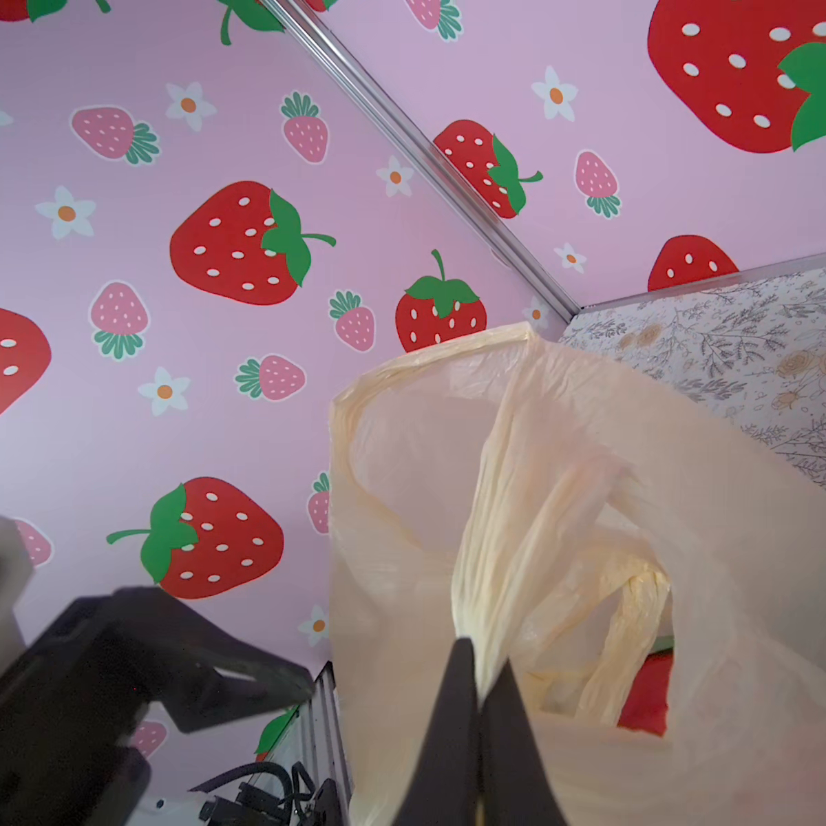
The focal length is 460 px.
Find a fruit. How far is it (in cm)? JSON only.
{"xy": [210, 546], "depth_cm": 69.8}
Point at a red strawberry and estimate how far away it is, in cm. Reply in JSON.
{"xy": [477, 153], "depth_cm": 72.5}
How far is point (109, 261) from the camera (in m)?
0.63
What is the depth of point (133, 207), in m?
0.64
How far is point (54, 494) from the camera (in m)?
0.62
